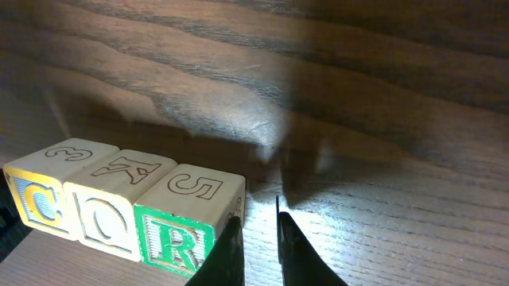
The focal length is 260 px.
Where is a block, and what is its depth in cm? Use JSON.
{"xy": [37, 173], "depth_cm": 9.5}
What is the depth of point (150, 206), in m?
0.084
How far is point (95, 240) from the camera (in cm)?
9.8
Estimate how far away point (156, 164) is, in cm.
10.5
